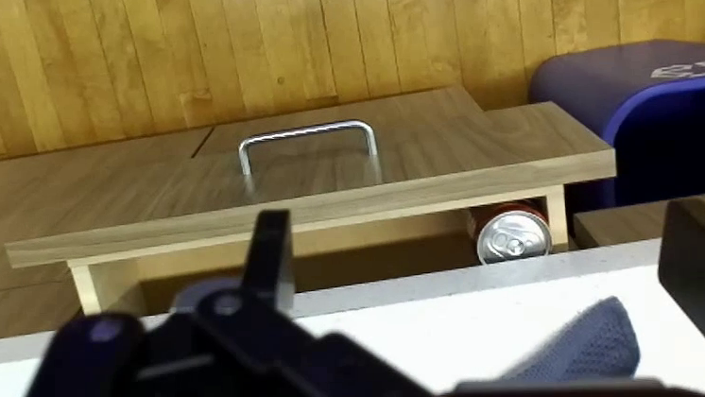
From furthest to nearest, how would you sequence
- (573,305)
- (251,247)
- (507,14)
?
(507,14)
(573,305)
(251,247)

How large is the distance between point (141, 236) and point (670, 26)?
108.0 centimetres

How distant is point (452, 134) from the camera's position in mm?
562

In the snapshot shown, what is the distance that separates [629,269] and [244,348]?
41.0cm

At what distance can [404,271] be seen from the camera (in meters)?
0.59

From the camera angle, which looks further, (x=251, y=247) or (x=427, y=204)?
(x=427, y=204)

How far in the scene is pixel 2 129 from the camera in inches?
51.33

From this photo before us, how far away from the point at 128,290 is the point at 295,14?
0.76m

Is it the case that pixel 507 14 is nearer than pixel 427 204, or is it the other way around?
pixel 427 204

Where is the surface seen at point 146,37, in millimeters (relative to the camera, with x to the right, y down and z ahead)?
(-375, -293, 1241)

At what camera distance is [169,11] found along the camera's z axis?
4.019ft

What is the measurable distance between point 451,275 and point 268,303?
36.7cm

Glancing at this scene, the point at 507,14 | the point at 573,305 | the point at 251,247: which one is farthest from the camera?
the point at 507,14

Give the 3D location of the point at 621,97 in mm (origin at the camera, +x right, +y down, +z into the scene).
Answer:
(333, -125, 858)

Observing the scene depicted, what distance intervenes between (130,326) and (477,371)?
0.40m

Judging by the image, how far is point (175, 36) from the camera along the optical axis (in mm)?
1238

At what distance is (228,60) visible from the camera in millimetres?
1252

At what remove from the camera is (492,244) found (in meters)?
0.52

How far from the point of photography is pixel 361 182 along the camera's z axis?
1.630 feet

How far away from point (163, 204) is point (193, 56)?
77.0 centimetres

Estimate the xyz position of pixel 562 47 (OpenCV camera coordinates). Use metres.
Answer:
(0.380, -0.274, 1.247)

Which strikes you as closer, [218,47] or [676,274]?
[676,274]

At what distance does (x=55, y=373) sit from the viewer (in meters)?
0.10
